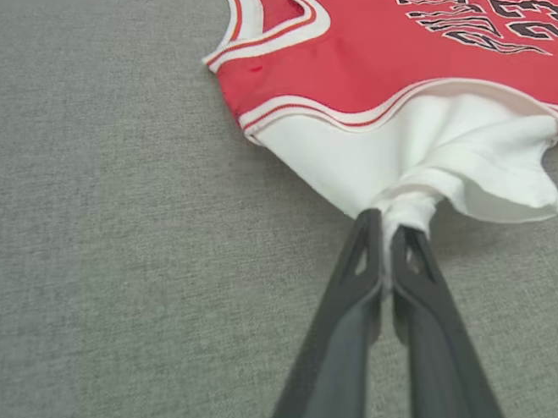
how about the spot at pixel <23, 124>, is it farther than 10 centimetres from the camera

Yes

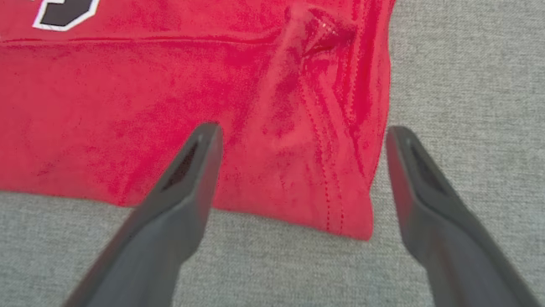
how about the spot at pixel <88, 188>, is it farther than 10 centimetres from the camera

Yes

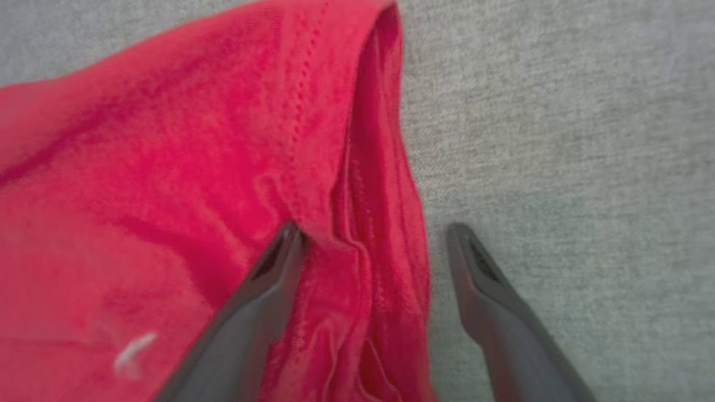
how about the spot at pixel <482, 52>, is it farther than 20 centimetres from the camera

No

